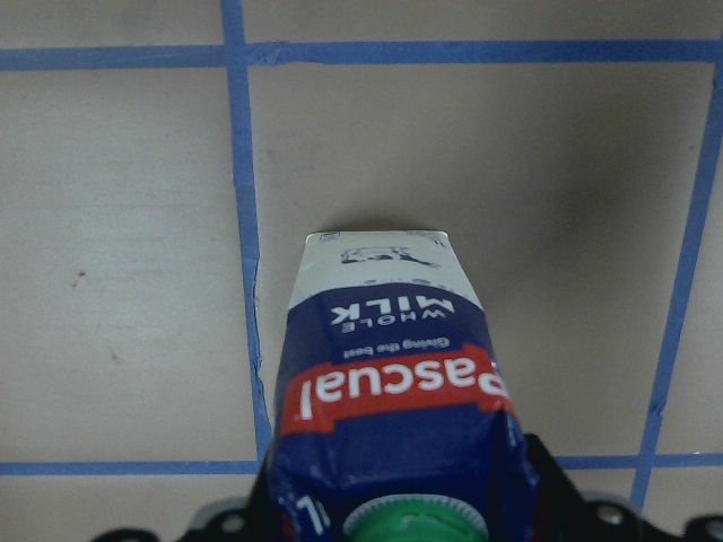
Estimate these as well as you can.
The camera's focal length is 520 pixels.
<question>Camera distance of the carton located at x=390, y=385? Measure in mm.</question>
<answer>In camera coordinates, the carton located at x=390, y=385 has a depth of 121 millimetres.</answer>
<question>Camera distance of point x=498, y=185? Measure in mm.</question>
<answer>In camera coordinates, point x=498, y=185 has a depth of 271 millimetres.</answer>
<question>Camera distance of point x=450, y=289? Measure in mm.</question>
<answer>In camera coordinates, point x=450, y=289 has a depth of 172 millimetres.</answer>
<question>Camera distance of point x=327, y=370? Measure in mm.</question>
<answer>In camera coordinates, point x=327, y=370 has a depth of 128 millimetres.</answer>
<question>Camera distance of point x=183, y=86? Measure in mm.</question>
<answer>In camera coordinates, point x=183, y=86 has a depth of 253 millimetres.</answer>
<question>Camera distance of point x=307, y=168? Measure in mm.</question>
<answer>In camera coordinates, point x=307, y=168 has a depth of 267 millimetres.</answer>
